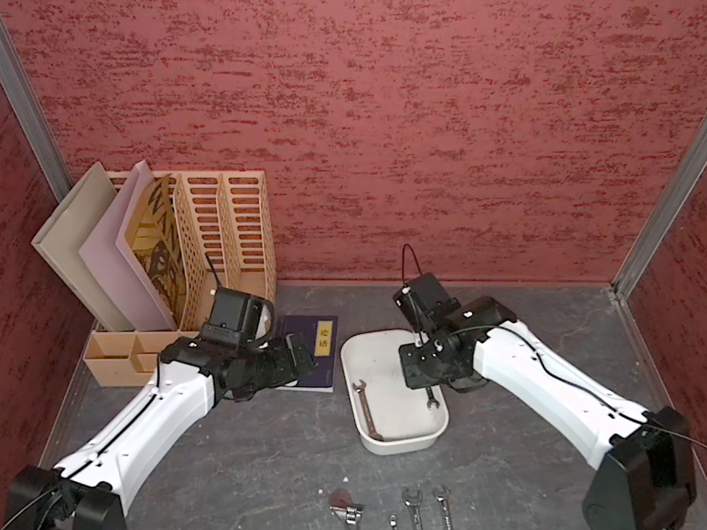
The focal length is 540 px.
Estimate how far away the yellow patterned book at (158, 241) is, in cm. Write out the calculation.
Opposite edges: (153, 181), (163, 301)
Actual span ≈ 22.6 cm
Span in the image = √((163 − 153)² + (301 − 181)²) = 120 px
Distance = focal length × actual span / span in the image = 540 × 22.6 / 120 = 101.7 cm
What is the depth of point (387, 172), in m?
1.043
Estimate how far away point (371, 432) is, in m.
0.990
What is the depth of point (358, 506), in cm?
90.1
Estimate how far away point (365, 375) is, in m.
1.076
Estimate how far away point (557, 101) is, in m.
0.934
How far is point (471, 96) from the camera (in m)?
0.924
